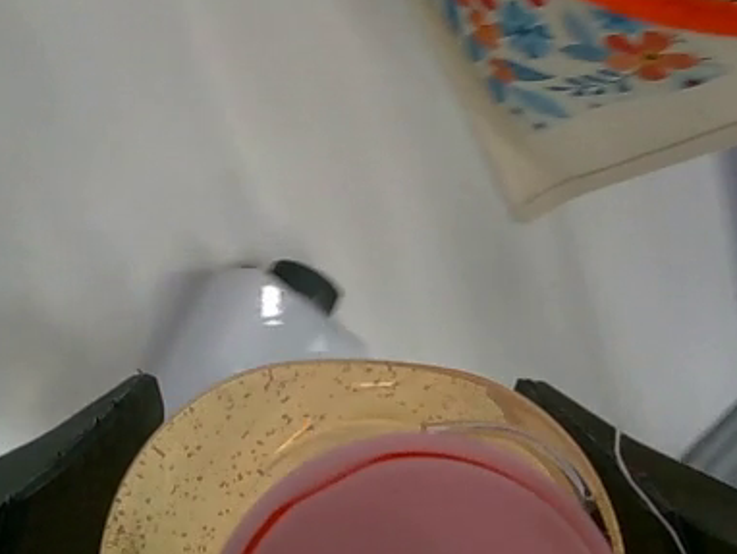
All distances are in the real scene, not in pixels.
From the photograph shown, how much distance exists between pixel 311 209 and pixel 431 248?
3.38 inches

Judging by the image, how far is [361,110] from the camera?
40.7 centimetres

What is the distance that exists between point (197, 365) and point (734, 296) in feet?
1.761

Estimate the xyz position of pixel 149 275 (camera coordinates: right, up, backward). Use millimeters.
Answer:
(-97, 1, -330)

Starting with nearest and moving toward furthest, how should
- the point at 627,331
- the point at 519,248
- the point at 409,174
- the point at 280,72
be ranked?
1. the point at 280,72
2. the point at 409,174
3. the point at 519,248
4. the point at 627,331

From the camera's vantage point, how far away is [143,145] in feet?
1.081

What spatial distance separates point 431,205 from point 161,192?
16.5 centimetres

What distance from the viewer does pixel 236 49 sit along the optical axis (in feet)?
1.180

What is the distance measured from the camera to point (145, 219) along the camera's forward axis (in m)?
0.330

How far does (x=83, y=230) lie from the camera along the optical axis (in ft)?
1.025

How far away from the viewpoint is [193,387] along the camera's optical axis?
0.297 metres

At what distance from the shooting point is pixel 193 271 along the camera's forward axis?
1.129ft

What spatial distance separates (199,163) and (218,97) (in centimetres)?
3.3

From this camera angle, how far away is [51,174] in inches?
12.00

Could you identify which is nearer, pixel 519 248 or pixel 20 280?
pixel 20 280

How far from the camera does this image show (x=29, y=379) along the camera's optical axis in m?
0.298

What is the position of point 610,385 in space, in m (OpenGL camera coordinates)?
(0.176, -0.079, -0.548)

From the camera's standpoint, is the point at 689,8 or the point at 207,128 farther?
the point at 207,128

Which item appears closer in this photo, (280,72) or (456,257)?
(280,72)

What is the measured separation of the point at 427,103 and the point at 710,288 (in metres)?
0.346

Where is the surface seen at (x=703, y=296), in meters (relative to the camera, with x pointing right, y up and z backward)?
(0.280, -0.016, -0.633)

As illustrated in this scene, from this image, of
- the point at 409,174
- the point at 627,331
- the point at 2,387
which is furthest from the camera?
the point at 627,331

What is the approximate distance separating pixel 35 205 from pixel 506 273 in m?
0.285
